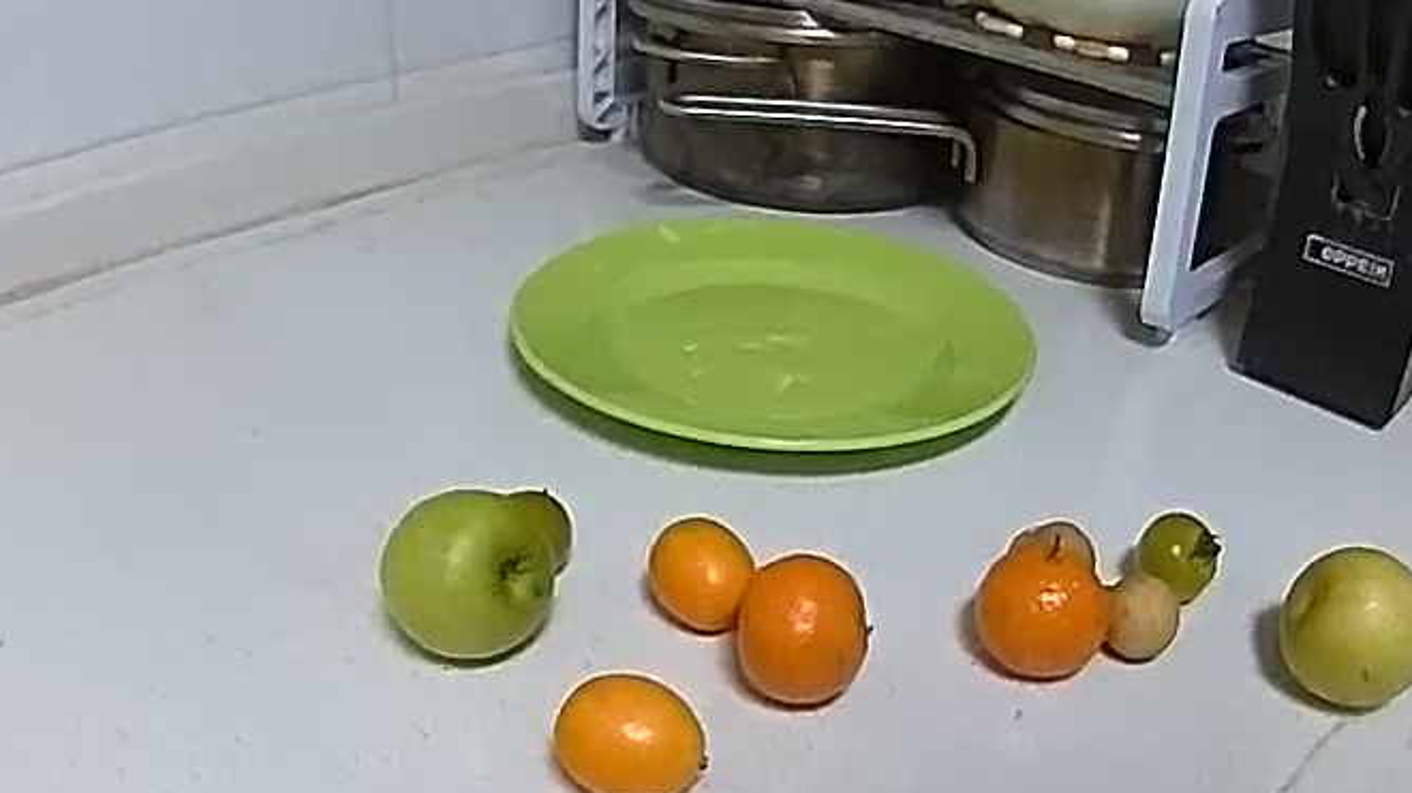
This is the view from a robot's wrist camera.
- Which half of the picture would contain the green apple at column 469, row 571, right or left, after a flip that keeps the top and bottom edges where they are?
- right
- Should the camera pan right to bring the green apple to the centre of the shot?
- no
